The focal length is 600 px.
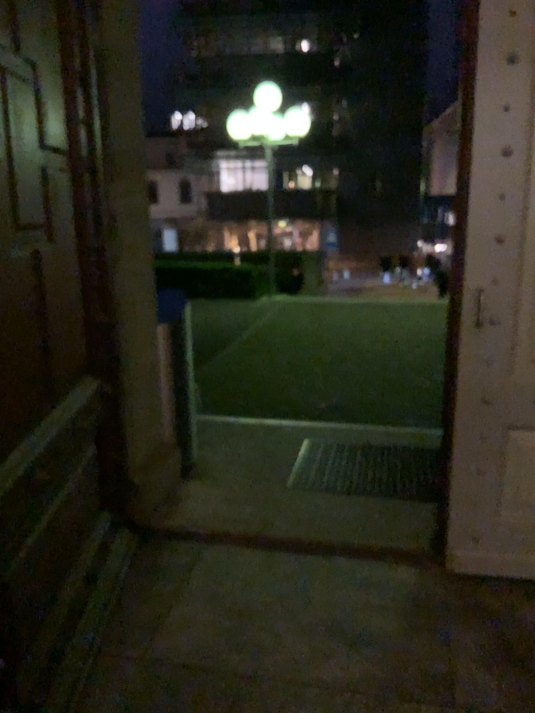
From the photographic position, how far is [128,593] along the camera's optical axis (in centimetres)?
243

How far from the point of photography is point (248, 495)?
10.6 ft

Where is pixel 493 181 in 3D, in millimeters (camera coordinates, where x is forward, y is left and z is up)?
(2182, -819, 605)

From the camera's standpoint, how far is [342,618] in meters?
2.26

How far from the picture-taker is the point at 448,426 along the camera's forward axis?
2.46 m

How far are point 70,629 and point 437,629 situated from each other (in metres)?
1.28

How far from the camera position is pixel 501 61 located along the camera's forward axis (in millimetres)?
2105

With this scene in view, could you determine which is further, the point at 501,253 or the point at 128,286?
the point at 128,286

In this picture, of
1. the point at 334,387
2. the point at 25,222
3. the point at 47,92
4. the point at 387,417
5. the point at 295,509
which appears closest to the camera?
the point at 25,222

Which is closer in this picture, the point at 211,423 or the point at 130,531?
the point at 130,531

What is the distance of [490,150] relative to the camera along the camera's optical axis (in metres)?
2.17

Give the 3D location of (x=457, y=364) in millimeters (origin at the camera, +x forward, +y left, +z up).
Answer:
(2396, -755, -64)

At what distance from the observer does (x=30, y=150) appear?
1.71 m

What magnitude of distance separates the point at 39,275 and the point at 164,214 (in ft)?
4.46

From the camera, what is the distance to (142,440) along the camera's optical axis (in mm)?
2941

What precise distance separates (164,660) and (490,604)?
4.07 feet

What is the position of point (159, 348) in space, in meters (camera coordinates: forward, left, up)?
(3.17, 0.56, 0.00)

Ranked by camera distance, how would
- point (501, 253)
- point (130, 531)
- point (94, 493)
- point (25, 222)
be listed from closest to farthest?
point (25, 222) < point (501, 253) < point (94, 493) < point (130, 531)

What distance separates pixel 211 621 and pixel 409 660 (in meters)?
0.72

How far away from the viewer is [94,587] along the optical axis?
228 cm

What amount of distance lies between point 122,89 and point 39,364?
4.59ft

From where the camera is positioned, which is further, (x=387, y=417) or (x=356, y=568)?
(x=387, y=417)

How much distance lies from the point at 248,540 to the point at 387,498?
0.79 m
